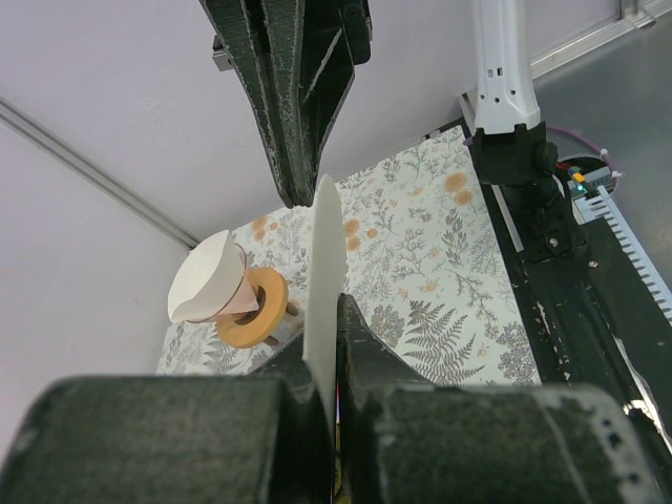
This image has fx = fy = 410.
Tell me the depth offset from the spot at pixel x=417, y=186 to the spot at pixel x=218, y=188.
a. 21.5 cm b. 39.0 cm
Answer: a.
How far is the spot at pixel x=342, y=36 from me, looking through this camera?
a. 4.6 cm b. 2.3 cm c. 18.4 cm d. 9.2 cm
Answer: c.
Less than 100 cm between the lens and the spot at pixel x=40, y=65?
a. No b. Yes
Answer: b.
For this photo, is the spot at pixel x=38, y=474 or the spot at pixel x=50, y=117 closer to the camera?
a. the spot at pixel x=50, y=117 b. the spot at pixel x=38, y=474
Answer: b.
